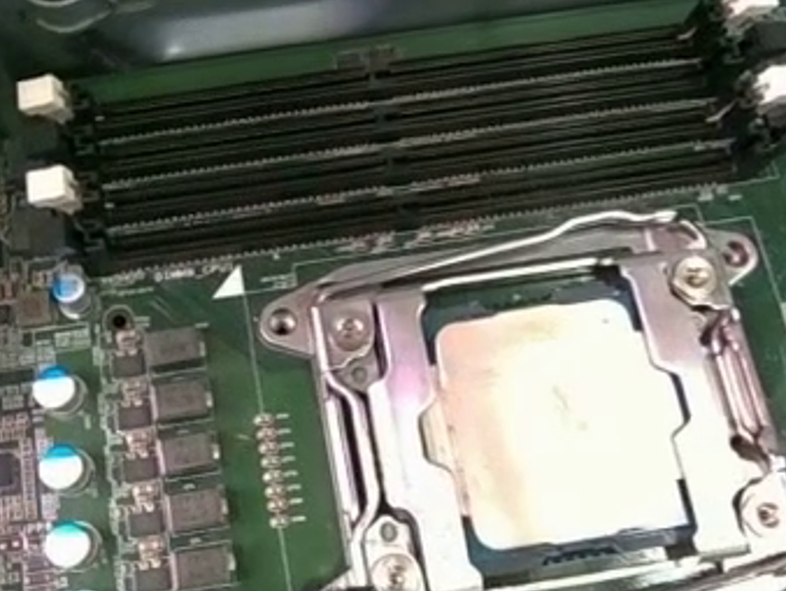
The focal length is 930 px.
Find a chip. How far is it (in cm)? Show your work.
Position in the image: (201, 568)
Edges: (175, 572), (234, 562)
Size in the image = √((234 − 175)² + (572 − 562)²) = 60 px
Actual size ≈ 1.1 cm
Distance from the camera = focal length × actual size / size in the image = 930 × 1.1 / 60 = 17.1 cm
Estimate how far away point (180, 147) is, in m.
0.193
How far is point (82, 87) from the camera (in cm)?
20.1
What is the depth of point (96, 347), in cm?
18.3
